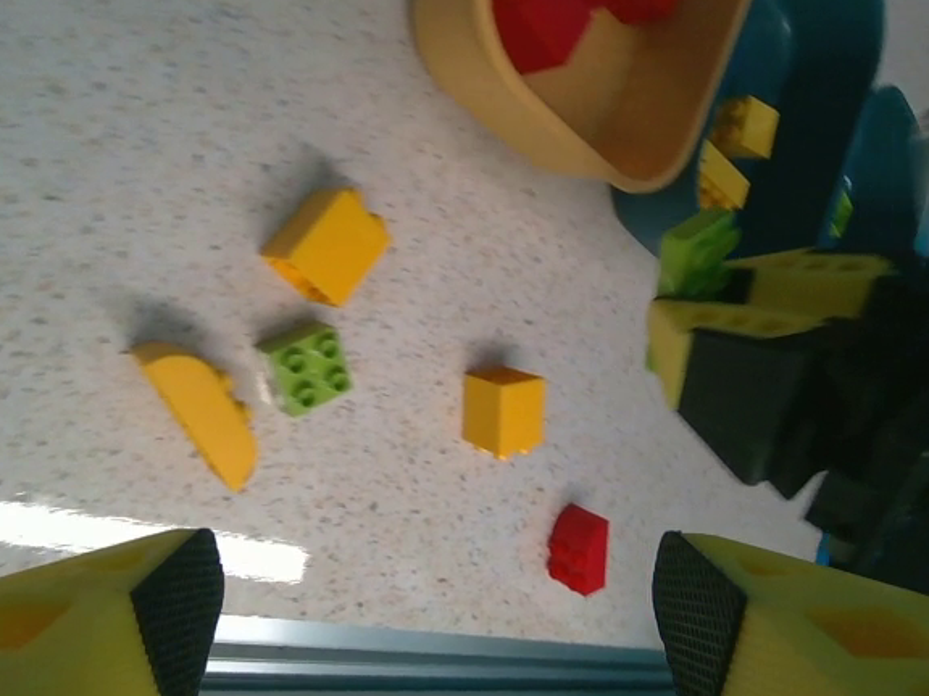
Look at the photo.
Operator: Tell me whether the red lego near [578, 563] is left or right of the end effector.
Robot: Right
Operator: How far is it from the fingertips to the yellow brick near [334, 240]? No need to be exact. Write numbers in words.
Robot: Eighteen centimetres
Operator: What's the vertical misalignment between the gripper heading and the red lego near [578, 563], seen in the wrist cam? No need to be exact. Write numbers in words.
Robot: Down twenty-four centimetres
